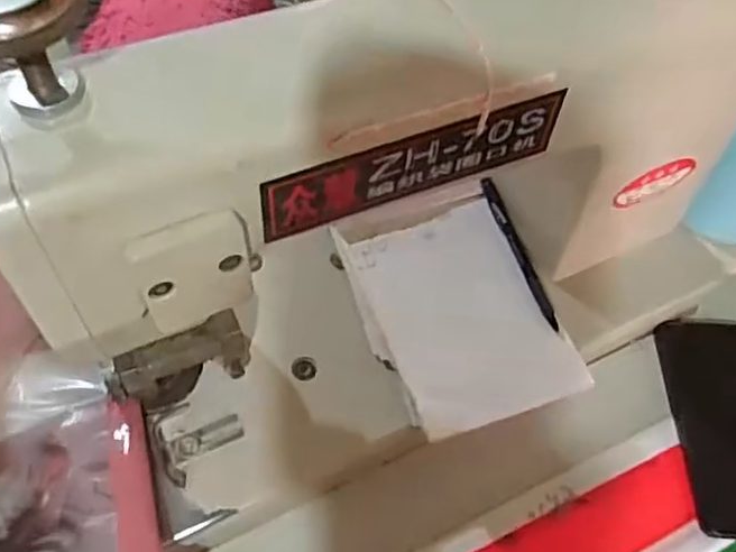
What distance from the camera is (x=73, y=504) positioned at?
42.9 centimetres

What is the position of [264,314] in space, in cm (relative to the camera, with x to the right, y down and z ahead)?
(-7.7, 2.8, 51.1)

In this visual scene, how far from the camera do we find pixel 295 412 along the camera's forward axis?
47.2cm

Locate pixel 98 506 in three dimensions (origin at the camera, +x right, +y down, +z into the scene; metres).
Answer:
(-0.164, 0.139, 0.424)

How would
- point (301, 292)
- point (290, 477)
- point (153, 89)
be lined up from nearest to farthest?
point (153, 89), point (290, 477), point (301, 292)

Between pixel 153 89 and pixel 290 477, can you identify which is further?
pixel 290 477

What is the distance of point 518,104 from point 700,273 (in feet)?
0.95

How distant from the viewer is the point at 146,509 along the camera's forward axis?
408 mm

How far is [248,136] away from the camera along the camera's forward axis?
288 millimetres

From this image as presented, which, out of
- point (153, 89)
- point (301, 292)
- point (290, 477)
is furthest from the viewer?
point (301, 292)

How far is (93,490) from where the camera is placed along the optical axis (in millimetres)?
426

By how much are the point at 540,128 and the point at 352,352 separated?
20.9 centimetres

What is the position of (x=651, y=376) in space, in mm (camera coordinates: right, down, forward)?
(220, 78, 555)

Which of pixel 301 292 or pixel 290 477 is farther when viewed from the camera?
pixel 301 292

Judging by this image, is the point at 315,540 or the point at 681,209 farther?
the point at 681,209

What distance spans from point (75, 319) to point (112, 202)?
72mm

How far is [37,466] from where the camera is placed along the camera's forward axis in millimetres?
423

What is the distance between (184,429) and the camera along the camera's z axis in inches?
17.97

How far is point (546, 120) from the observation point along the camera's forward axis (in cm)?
36.5

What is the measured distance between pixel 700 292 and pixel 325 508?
1.090 feet

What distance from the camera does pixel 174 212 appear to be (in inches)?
11.69

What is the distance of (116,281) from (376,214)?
0.960ft

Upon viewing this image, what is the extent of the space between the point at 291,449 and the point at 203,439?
2.25 inches
